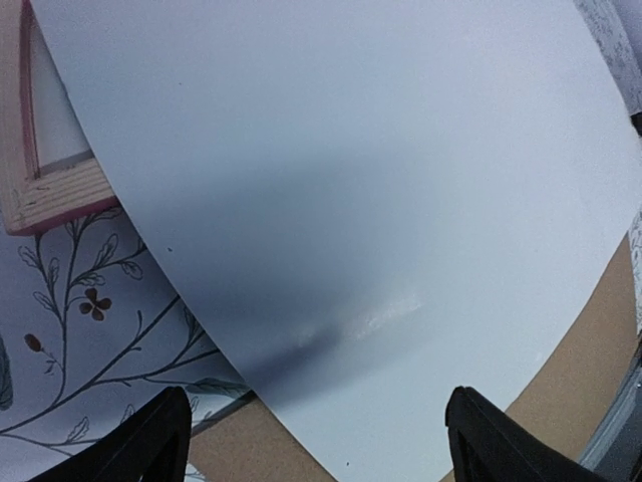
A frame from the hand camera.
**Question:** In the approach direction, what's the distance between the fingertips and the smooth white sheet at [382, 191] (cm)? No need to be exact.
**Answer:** 7 cm in the pointing direction.

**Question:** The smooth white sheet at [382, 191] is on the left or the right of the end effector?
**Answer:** I'm going with right.

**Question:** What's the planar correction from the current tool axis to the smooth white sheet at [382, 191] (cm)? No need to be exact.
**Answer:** It's 3 cm right and 4 cm up in the gripper's frame.

